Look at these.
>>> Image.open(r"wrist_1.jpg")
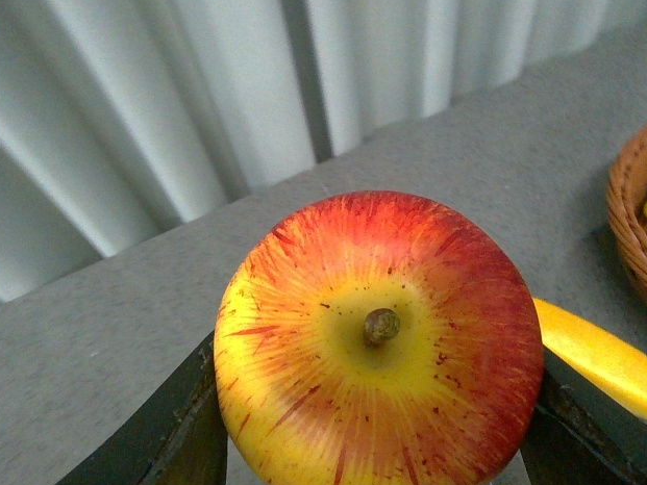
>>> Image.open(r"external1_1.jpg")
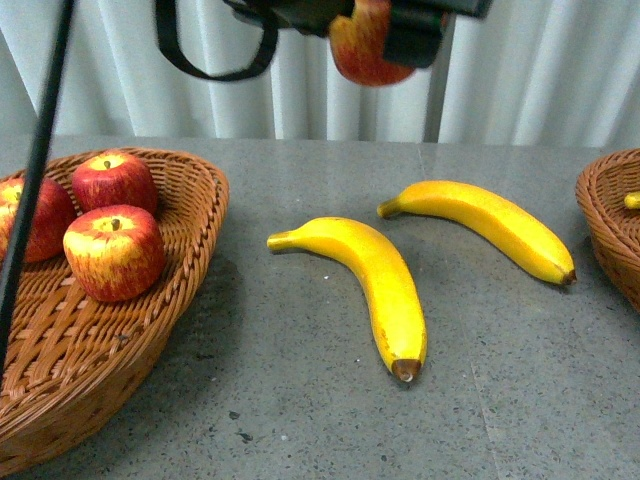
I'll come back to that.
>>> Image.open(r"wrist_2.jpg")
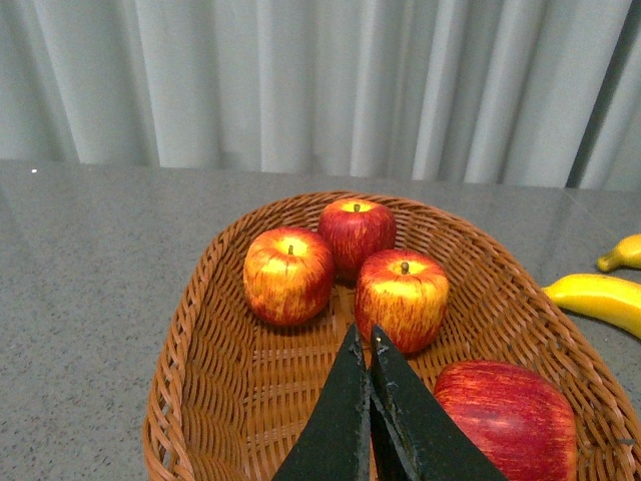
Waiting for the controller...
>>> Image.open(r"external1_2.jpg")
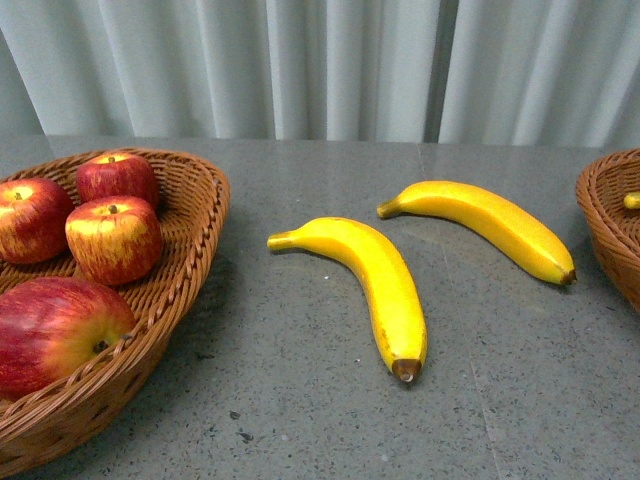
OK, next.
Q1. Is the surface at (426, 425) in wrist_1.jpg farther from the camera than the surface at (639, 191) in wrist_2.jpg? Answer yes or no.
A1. no

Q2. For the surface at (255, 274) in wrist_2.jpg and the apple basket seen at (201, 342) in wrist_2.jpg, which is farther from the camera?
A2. surface at (255, 274) in wrist_2.jpg

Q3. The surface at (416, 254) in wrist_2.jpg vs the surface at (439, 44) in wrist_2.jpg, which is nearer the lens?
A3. surface at (416, 254) in wrist_2.jpg

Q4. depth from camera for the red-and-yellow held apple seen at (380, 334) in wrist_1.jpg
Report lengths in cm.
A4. 7.3

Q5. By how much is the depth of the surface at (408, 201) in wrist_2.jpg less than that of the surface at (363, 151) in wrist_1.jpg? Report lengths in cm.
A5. 7.1

